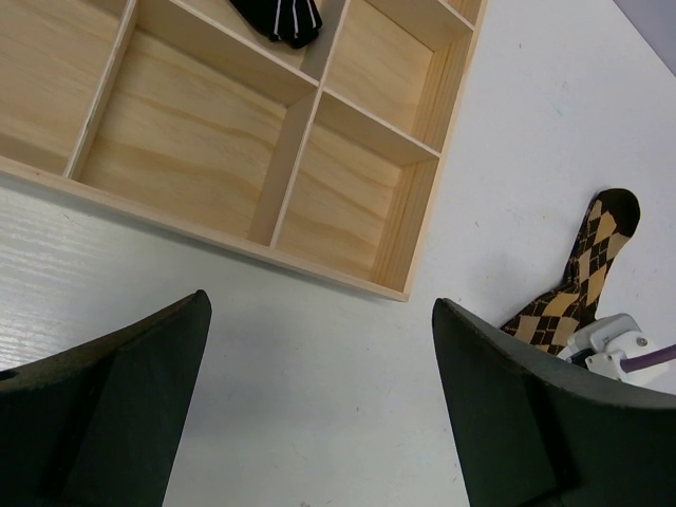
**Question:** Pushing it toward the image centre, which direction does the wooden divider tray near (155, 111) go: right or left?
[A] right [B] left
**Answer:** A

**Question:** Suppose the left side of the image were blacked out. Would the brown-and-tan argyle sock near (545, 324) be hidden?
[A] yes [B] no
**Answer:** B

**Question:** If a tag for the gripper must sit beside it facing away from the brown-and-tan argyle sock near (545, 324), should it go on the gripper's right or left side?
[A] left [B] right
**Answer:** A

